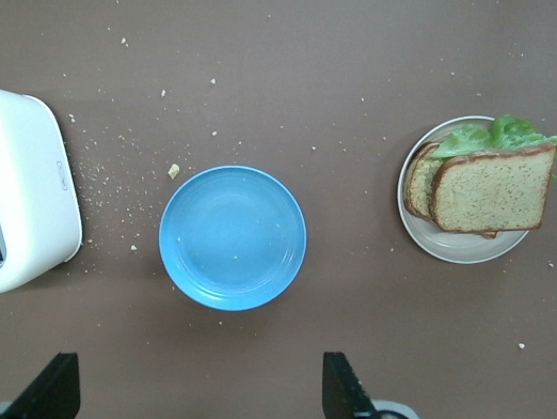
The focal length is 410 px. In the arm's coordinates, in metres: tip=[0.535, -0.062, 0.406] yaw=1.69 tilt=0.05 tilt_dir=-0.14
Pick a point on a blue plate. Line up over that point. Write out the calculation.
Blue plate: pixel (233, 227)
Spot straight below the gripper: (225, 208)
Error right in the picture ≈ 0.010 m
Error up in the picture ≈ -0.027 m
Picture right, in the arm's axes = (cos(yaw), sin(yaw)) = (cos(1.69), sin(1.69)) = (-0.119, 0.993)
Picture up, in the arm's axes = (-sin(yaw), cos(yaw)) = (-0.993, -0.119)
Move = error right * picture right + error up * picture up = 0.010 * (-0.119, 0.993) + (-0.027) * (-0.993, -0.119) = (0.026, 0.013) m
Goal = tip + move = (0.535, -0.062) + (0.026, 0.013) = (0.561, -0.049) m
Length of the move = sqrt(0.026^2 + 0.013^2) = 0.029 m
Lined up to begin with (within 0.02 m)? 0.029 >= 0.02, so no
